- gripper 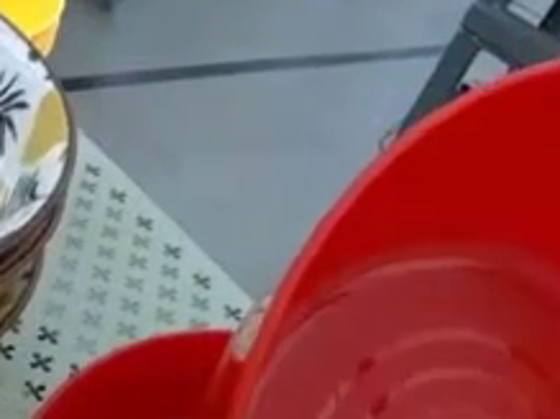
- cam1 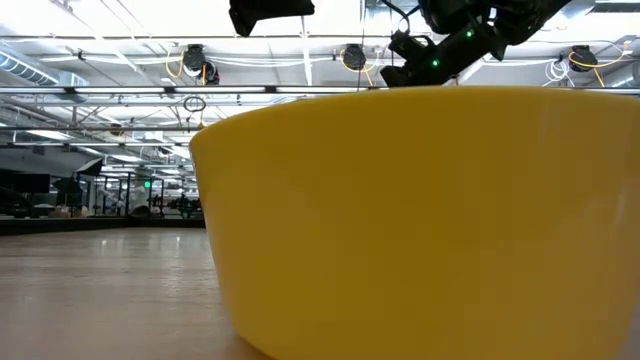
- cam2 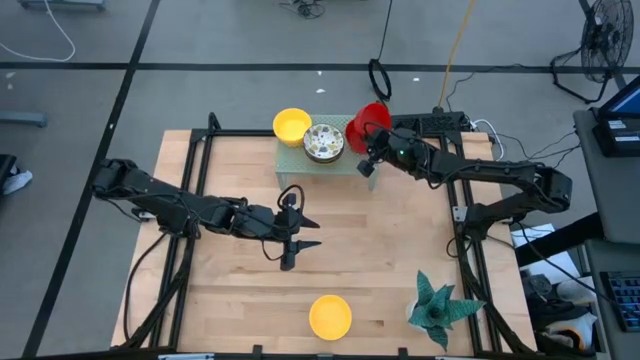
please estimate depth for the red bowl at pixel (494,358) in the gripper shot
0.5 feet
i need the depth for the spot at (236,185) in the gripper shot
7.7 feet
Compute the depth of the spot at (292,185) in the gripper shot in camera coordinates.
8.1 feet
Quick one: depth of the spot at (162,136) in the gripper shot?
7.9 feet
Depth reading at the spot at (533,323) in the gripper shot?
0.5 feet
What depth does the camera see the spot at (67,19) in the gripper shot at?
9.1 feet
